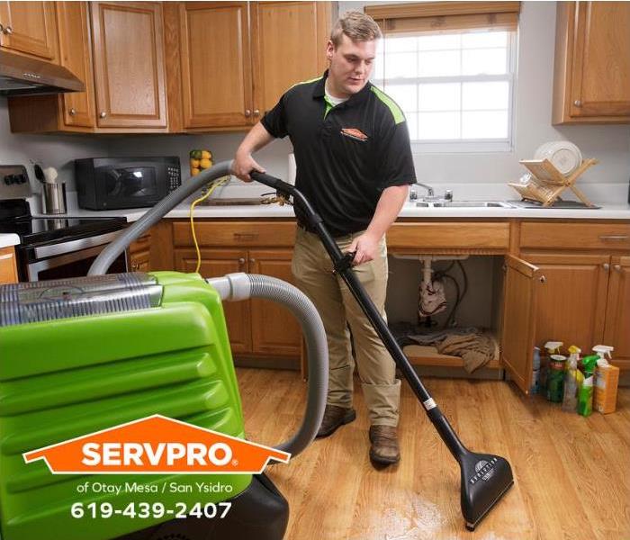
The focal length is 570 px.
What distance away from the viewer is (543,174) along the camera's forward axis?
272 centimetres

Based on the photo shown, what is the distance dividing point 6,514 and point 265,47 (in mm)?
2588

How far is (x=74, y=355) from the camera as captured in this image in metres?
0.81

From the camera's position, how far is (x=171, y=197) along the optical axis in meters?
1.80

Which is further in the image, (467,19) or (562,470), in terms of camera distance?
(467,19)

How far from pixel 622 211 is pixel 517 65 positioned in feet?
3.35

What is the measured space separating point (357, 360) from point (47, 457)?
4.55ft

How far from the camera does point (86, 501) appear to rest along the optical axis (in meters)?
0.85

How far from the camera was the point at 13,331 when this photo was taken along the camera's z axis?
785 millimetres

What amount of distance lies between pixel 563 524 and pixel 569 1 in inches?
91.0

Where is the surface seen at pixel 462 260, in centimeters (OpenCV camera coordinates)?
(79, -5, 306)

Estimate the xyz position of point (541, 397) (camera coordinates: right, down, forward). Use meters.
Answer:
(1.00, 0.56, 2.50)

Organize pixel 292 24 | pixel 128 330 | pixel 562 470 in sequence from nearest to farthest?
1. pixel 128 330
2. pixel 562 470
3. pixel 292 24

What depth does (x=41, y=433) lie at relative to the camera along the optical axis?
809mm

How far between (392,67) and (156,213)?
76.6 inches

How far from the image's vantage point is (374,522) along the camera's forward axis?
5.37 ft

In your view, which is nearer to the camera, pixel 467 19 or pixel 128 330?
pixel 128 330

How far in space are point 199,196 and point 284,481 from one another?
184 cm

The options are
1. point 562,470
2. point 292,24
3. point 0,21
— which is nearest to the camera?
point 562,470

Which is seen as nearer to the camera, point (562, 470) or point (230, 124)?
point (562, 470)

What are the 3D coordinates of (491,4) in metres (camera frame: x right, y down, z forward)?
(0.91, -1.36, 2.91)

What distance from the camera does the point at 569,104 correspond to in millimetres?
2725

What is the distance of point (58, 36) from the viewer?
2.58 metres
